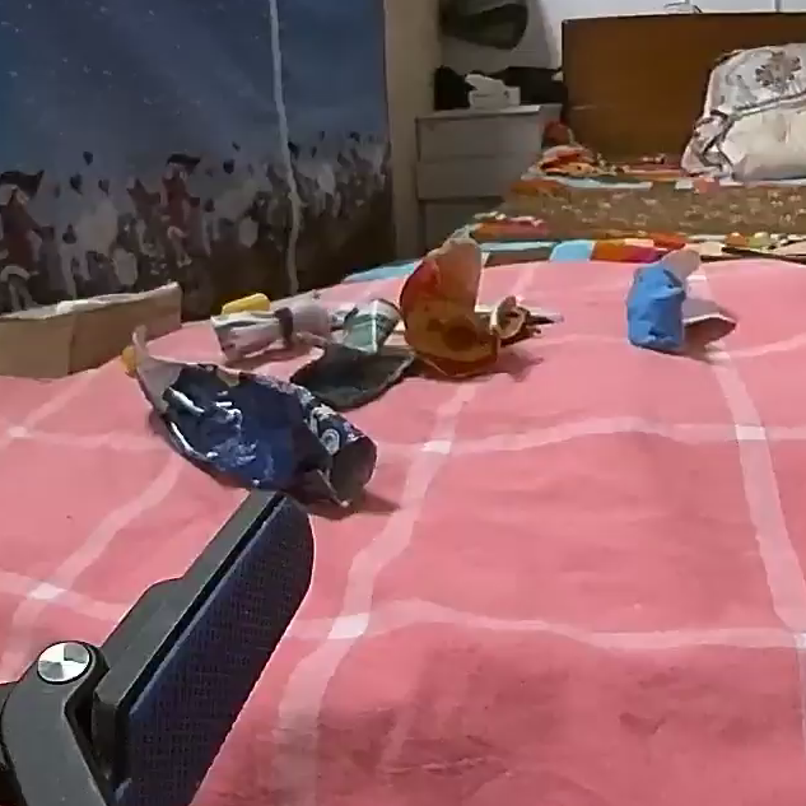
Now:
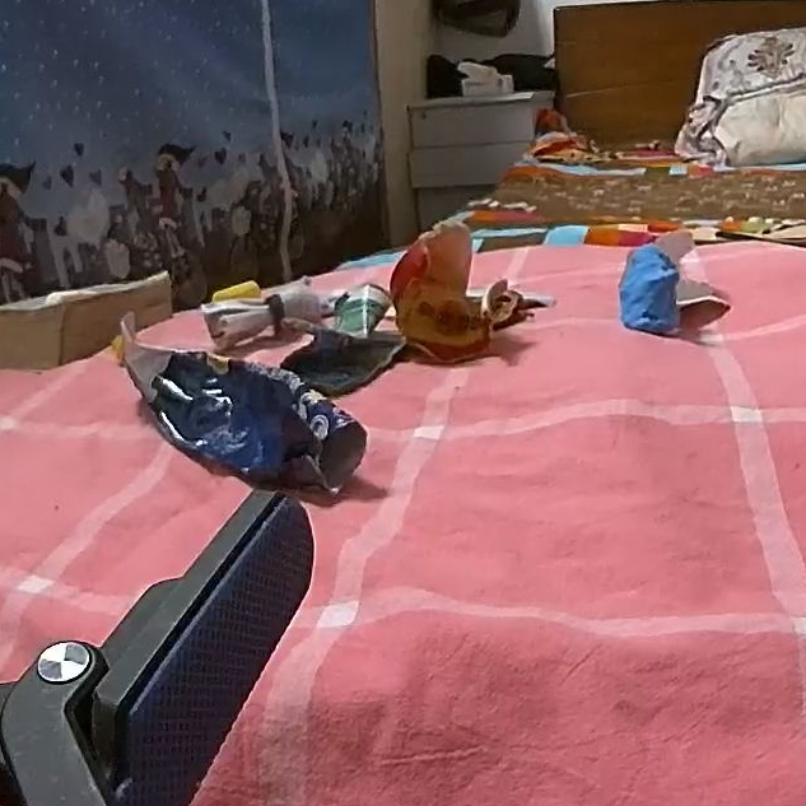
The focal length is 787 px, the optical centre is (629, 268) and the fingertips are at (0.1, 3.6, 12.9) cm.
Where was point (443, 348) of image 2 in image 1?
[451, 363]
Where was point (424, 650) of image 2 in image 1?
[434, 661]
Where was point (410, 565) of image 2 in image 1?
[420, 579]
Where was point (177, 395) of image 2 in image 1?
[188, 407]
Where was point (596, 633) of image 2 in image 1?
[603, 646]
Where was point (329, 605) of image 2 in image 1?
[340, 616]
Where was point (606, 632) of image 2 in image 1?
[612, 645]
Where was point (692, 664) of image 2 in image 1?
[695, 677]
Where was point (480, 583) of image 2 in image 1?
[489, 597]
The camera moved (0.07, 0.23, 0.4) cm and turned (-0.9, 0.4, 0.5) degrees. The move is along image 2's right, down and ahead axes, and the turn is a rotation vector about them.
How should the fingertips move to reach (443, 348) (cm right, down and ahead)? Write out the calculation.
Match in image 1: (451, 363)
Lens distortion: small
Without the rotation = (451, 363) rotated by (0.9, -0.4, -0.5) degrees = (446, 352)
Parallax in y = 352 - 348 = 4 px, too small to triangulate
Depth by eye: about 32.9 cm
Right of the camera: about -8.0 cm
Down from the camera: about 3.4 cm
Offset = (right, down, depth) - fingertips = (-8.0, 3.4, 32.9) - (0.1, 3.6, 12.9) = (-8.1, -0.2, 20.0) cm
Would closing now pinch that exact spot? no
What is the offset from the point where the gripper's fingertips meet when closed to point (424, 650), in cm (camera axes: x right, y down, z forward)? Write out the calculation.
Match in image 1: (434, 661)
Lens distortion: too large to triangulate
Depth by eye: about 13.9 cm
Right of the camera: about -4.1 cm
Down from the camera: about 7.6 cm
Offset = (right, down, depth) - fingertips = (-4.1, 7.6, 13.9) - (0.1, 3.6, 12.9) = (-4.2, 4.0, 1.0) cm
Would closing now pinch that exact spot? no
